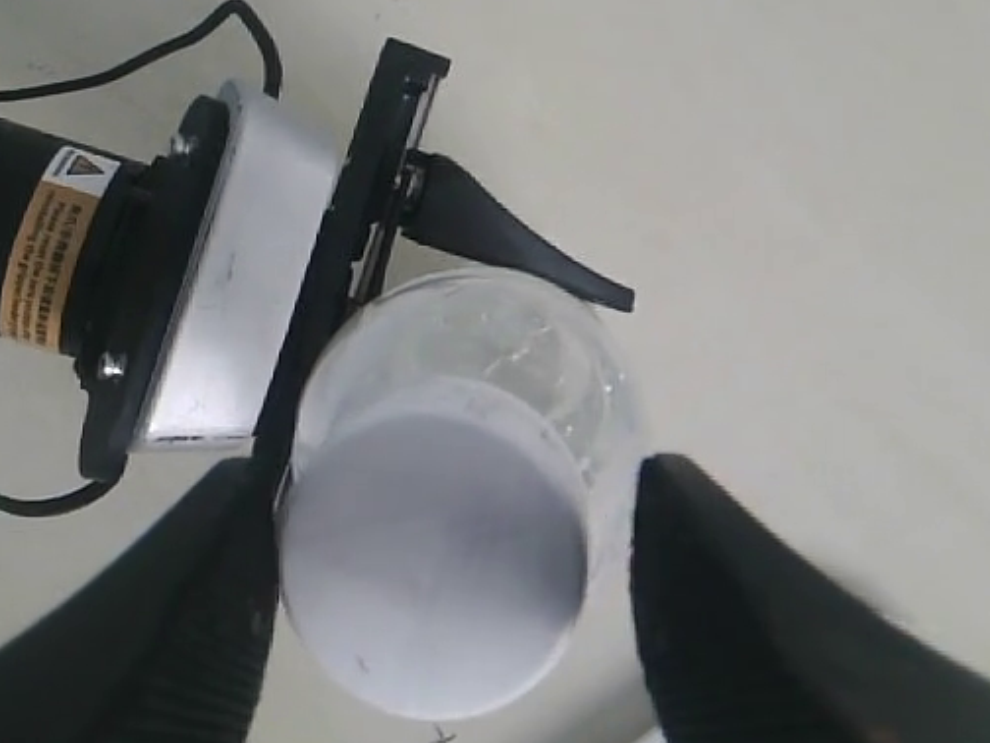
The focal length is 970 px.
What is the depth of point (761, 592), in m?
0.085
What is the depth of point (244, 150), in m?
0.184
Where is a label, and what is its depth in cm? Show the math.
Position in the image: (63, 203)
Endpoints: (22, 340), (83, 151)
Size in the image = sqrt((83 - 22)^2 + (340 - 151)^2) = 199 px
True size: about 5.1 cm
Depth = focal length * true size / size in the image = 970 * 5.1 / 199 = 24.9 cm
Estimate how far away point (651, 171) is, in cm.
36.8
